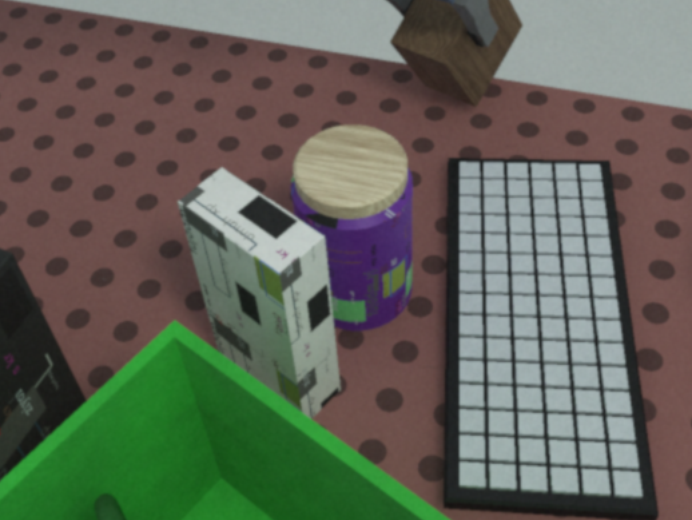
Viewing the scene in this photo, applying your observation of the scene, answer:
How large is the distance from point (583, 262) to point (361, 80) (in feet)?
0.93

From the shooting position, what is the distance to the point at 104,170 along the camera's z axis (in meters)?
0.82

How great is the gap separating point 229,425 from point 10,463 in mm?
158

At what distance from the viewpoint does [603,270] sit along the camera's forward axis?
0.71 metres

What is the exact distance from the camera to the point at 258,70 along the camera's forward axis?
893 mm

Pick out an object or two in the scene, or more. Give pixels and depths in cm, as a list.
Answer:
- box (265,289): 55.4 cm
- jar (360,219): 60.9 cm
- block (450,46): 75.3 cm
- keyboard (541,345): 67.4 cm

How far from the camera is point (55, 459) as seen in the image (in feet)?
1.55

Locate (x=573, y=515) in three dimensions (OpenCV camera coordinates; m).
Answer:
(0.142, 0.159, 0.608)

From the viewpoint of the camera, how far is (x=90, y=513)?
0.52 metres

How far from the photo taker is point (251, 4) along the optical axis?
230.1 cm

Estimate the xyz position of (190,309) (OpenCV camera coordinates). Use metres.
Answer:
(-0.118, 0.038, 0.725)

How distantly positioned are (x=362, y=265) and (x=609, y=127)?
0.30m

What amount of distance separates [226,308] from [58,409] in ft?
0.43

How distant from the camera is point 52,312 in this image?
72.9cm

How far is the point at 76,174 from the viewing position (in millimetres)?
820
